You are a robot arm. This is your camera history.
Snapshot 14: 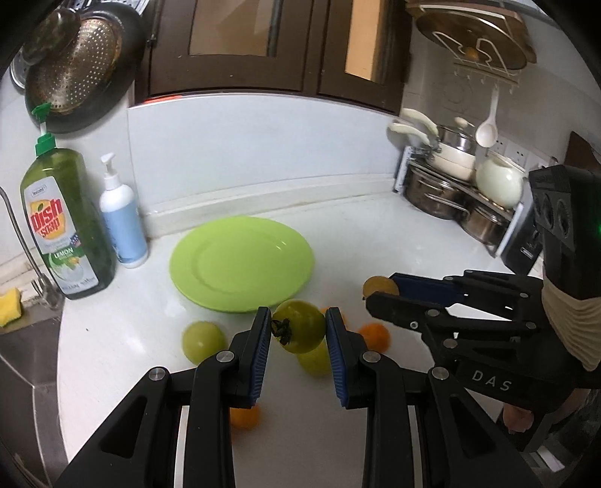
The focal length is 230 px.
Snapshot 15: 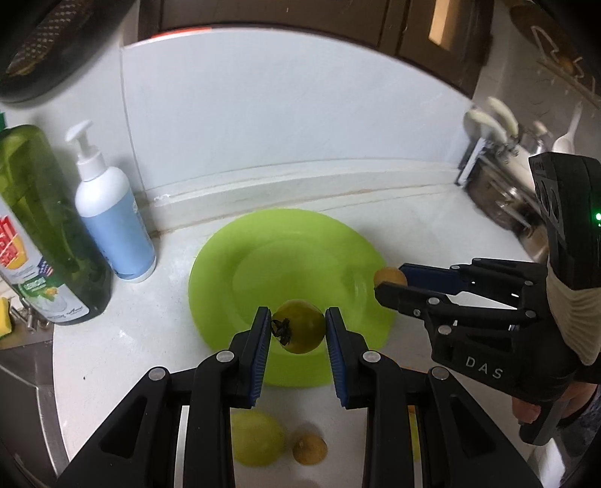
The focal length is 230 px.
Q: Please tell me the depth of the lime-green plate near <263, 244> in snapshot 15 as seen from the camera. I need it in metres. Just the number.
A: 0.278
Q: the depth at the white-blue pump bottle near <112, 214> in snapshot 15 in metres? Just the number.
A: 0.152
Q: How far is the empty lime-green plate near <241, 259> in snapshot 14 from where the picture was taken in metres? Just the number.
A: 0.356
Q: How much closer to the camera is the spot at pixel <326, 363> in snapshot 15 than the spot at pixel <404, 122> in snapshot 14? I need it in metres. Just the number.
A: 0.381
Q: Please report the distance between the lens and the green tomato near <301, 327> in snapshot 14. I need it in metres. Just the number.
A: 0.110
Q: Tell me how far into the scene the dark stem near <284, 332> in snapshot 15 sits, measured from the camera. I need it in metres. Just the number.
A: 0.110
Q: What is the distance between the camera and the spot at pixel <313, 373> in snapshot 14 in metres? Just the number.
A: 0.208
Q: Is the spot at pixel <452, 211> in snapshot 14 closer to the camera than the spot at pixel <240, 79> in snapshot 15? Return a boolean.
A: false
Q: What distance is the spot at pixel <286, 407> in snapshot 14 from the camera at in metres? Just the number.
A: 0.192
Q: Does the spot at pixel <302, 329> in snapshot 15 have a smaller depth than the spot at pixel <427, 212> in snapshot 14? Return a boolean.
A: true
